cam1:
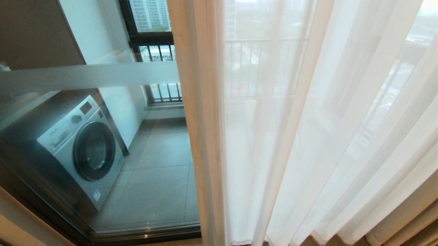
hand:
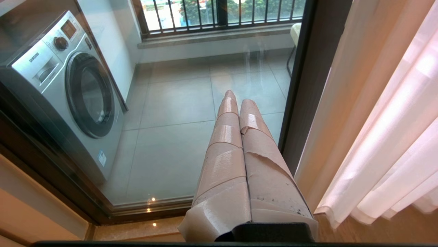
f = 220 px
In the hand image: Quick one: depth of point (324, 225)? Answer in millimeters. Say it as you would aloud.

one thousand one hundred twenty-five millimetres

